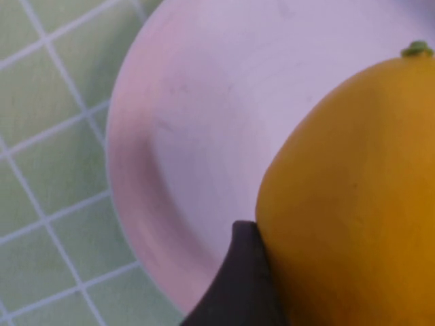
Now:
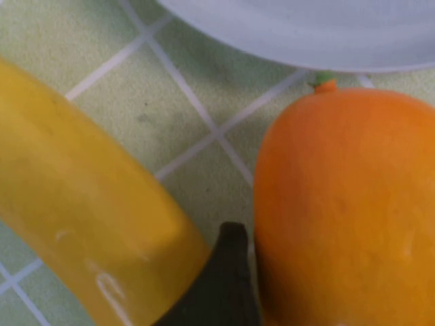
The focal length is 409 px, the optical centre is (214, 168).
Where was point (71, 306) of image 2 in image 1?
out of view
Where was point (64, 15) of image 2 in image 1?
out of view
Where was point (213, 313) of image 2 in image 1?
on the gripper
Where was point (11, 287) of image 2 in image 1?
out of view
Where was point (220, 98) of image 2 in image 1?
out of view
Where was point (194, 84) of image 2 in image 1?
out of view
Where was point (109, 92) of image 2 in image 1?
out of view
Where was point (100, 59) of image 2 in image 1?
out of view
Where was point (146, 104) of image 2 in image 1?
out of view
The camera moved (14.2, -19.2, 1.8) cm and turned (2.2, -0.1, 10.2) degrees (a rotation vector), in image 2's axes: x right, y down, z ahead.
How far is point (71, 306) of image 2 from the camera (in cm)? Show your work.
Match in image 1: out of view, so can't triangulate
Depth by eye ≈ 15.5 cm
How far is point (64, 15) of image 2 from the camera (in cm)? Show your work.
Match in image 1: out of view, so can't triangulate
Depth by eye ≈ 14.2 cm
